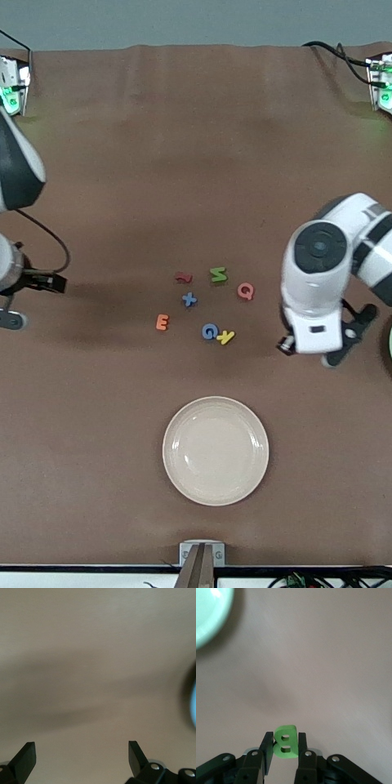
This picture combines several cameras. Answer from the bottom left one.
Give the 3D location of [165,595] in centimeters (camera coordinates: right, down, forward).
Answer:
(9.8, -13.2, 23.3)

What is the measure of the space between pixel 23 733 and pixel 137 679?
0.23m

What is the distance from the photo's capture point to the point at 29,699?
0.27 meters

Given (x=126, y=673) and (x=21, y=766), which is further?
(x=126, y=673)

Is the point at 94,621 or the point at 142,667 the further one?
the point at 142,667

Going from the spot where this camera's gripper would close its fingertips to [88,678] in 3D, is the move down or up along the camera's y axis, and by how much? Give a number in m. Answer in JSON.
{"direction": "up", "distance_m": 0.074}

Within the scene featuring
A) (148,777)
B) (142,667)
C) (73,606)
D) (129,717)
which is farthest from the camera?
(129,717)

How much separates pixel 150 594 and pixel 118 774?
0.34 m

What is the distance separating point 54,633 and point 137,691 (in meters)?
0.17

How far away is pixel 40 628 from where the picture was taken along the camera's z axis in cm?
23.4

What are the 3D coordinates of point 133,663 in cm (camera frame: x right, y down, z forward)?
(5.7, -3.8, 26.0)

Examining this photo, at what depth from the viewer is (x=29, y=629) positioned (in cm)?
23.3

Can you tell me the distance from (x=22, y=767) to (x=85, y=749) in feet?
0.66

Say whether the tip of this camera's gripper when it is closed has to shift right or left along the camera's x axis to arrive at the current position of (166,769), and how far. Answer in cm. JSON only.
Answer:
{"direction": "right", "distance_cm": 6.3}

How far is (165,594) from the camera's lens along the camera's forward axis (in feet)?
0.76

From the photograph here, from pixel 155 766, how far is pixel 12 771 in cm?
9.8

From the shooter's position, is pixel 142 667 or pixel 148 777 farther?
pixel 142 667

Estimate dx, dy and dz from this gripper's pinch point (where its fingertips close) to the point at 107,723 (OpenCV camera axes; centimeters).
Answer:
(3.5, 0.9, 12.8)

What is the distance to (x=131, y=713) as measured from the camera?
288 mm

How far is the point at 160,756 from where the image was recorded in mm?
321

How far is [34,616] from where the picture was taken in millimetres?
228

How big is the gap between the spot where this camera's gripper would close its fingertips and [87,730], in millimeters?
131

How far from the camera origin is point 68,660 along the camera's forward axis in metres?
0.25

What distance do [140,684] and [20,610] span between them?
0.22 m

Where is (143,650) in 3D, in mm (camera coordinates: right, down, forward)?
(73, -56, 255)

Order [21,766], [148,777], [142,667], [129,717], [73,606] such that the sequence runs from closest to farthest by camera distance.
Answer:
[148,777], [21,766], [73,606], [142,667], [129,717]

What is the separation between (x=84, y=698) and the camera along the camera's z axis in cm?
27.3
